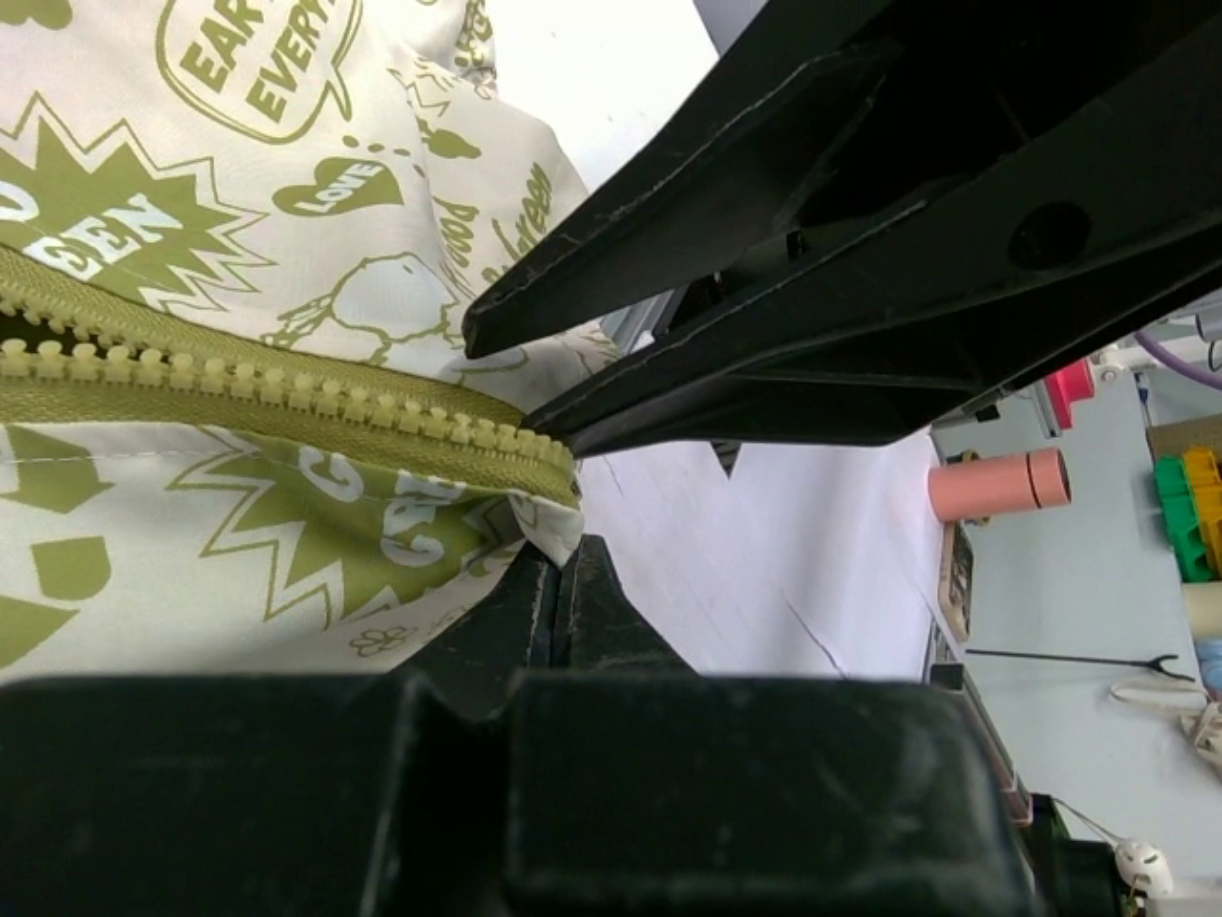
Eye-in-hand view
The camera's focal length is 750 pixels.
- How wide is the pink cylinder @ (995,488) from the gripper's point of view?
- About 6.0 centimetres
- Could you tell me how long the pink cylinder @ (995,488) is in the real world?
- About 13.8 centimetres
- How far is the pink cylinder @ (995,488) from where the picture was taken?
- About 80.1 centimetres
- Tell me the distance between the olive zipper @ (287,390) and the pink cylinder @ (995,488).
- About 83.7 centimetres
